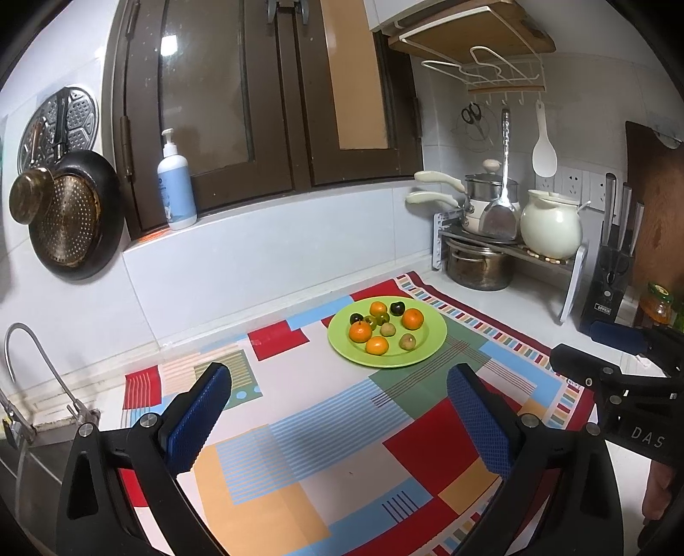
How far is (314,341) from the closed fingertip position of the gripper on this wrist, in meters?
0.37

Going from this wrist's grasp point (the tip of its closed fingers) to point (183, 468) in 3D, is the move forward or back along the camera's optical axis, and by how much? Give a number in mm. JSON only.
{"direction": "back", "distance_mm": 73}

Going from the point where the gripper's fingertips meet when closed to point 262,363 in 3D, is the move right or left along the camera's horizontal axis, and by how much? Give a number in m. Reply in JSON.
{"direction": "left", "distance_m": 0.137}

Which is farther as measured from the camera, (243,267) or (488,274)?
(488,274)

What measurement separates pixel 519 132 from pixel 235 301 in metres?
0.77

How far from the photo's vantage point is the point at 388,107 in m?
0.58

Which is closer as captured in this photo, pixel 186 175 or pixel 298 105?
pixel 186 175

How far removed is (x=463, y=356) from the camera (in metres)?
0.40

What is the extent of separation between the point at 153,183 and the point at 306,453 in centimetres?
52.3

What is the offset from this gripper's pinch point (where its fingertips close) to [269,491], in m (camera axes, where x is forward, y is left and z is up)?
(0.100, 0.081, -0.198)

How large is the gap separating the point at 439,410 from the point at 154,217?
23.24 inches

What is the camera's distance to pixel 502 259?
0.54 m

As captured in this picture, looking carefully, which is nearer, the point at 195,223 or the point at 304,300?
the point at 195,223

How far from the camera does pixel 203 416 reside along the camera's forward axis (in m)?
0.08

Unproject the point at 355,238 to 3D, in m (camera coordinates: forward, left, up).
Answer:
(0.581, -0.038, 0.114)

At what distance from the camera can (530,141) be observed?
0.44 meters

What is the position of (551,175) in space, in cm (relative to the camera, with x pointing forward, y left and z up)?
(40.5, -48.0, 25.9)

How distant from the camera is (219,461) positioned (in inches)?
10.43

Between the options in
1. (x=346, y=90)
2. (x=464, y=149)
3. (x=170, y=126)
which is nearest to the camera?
(x=170, y=126)

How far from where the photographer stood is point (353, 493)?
0.742 feet

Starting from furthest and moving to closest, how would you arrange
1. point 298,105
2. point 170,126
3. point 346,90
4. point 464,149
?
point 464,149 > point 346,90 > point 298,105 > point 170,126

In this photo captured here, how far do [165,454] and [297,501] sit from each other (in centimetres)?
24.9

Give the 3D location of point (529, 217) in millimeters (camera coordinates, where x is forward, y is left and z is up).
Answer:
(427, -394, 149)

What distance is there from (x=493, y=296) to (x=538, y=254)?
0.16 metres

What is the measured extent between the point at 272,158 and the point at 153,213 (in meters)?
0.27

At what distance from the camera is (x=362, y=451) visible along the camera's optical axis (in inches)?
10.91

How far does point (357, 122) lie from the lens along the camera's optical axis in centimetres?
55.7
